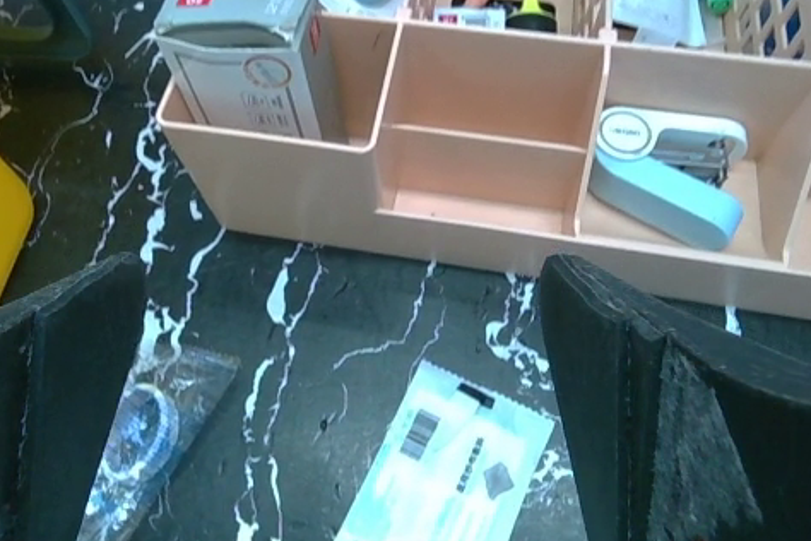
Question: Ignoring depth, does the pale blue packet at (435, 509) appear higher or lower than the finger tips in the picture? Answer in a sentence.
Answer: The pale blue packet at (435, 509) is lower in the picture.

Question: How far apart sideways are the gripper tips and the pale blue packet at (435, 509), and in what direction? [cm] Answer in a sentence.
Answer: The left/right displacement of the pale blue packet at (435, 509) relative to the tool tip is 3.0 cm right.

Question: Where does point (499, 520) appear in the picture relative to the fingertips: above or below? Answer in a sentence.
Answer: In the picture, point (499, 520) is below the fingertips.

